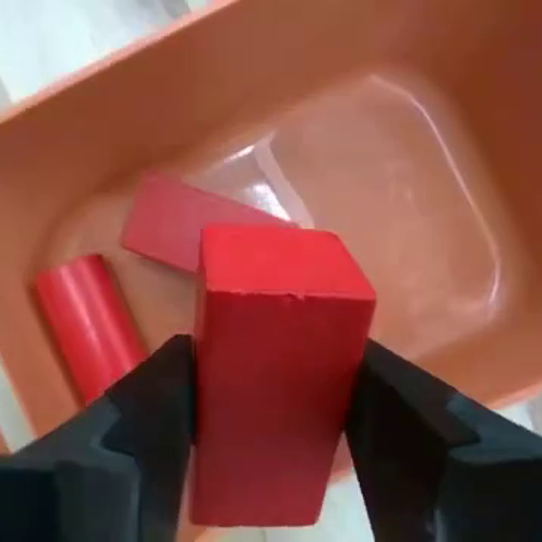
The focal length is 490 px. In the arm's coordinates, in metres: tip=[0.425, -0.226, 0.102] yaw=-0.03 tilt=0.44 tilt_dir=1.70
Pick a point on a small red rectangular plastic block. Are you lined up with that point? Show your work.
Small red rectangular plastic block: at (288, 300)
Where the gripper would land: (259, 357)
Offset right in the picture ≈ 0.004 m
Offset up in the picture ≈ 0.012 m
Picture right, in the arm's axes = (cos(yaw), sin(yaw)) = (cos(-0.03), sin(-0.03)) = (1.000, -0.030)
Picture up, in the arm's axes = (-sin(yaw), cos(yaw)) = (0.030, 1.000)
Move = offset right · picture right + offset up · picture up = 0.004 · (1.000, -0.030) + 0.012 · (0.030, 1.000) = (0.004, 0.012) m
Goal = tip + move = (0.425, -0.226) + (0.004, 0.012) = (0.429, -0.214) m
Distance to move = √(0.004² + 0.012²) = 0.013 m
Lined up (within 0.02 m)? 0.013 < 0.02, so yes
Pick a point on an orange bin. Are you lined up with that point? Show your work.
Orange bin: at (365, 113)
Where the gripper would land: (259, 357)
Offset right in the picture ≈ 0.044 m
Offset up in the picture ≈ 0.089 m
Picture right, in the arm's axes = (cos(yaw), sin(yaw)) = (cos(-0.03), sin(-0.03)) = (1.000, -0.030)
Picture up, in the arm's axes = (-sin(yaw), cos(yaw)) = (0.030, 1.000)
Move = offset right · picture right + offset up · picture up = 0.044 · (1.000, -0.030) + 0.089 · (0.030, 1.000) = (0.047, 0.088) m
Goal = tip + move = (0.425, -0.226) + (0.047, 0.088) = (0.472, -0.138) m
Distance to move = √(0.047² + 0.088²) = 0.100 m
Lined up (within 0.02 m)? 0.100 ≥ 0.02, so no
